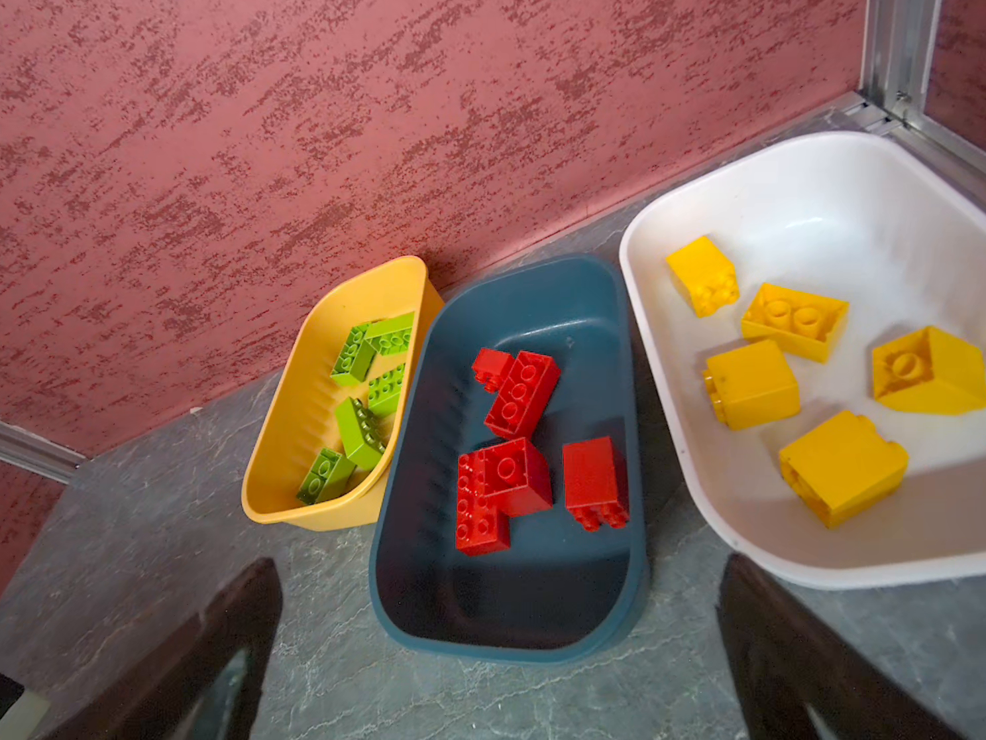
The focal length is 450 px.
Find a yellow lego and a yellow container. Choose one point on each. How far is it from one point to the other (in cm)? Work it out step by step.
Yellow lego: at (926, 370), depth: about 22.2 cm
Yellow container: at (391, 290), depth: about 49.0 cm
Difference in the image plane: about 33.2 cm
Depth difference = 49.0 - 22.2 = 26.8 cm
Distance = sqrt(difference in the image plane^2 + depth difference^2) = sqrt(33.2^2 + 26.8^2) = 42.7 cm
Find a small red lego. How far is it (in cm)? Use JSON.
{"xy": [595, 481], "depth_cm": 26.4}
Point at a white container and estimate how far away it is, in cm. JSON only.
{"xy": [829, 216], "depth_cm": 31.4}
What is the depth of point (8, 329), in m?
0.554
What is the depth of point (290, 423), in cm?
43.1
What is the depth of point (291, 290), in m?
0.537
